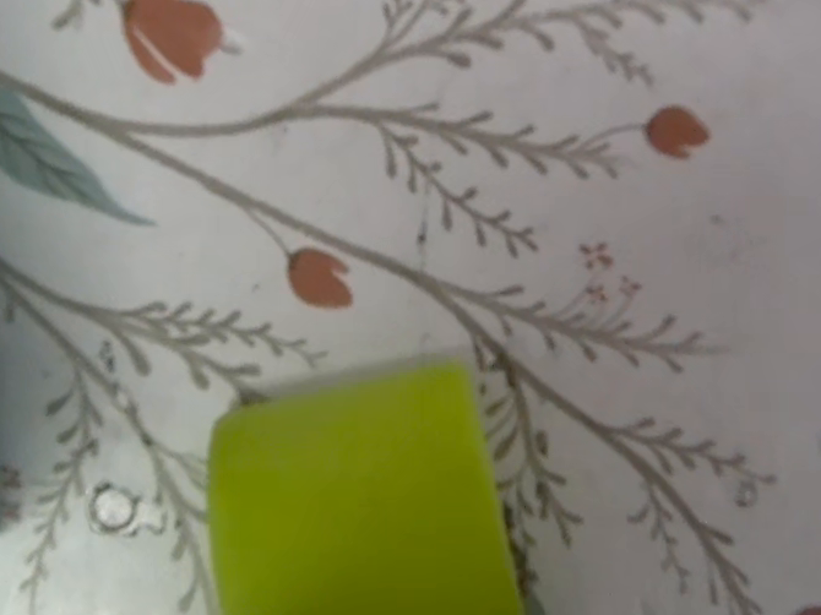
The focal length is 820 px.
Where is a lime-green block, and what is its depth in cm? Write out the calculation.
Location: (358, 543)
Edge pixels: (216, 580), (501, 517)
Span in the image = √((501 - 216)² + (580 - 517)²) = 292 px
Actual span ≈ 3.1 cm
Depth = focal length · actual span / span in the image = 820 · 3.1 / 292 = 8.7 cm
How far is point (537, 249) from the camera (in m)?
0.10
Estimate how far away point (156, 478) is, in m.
0.10
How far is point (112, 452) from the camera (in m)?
0.10
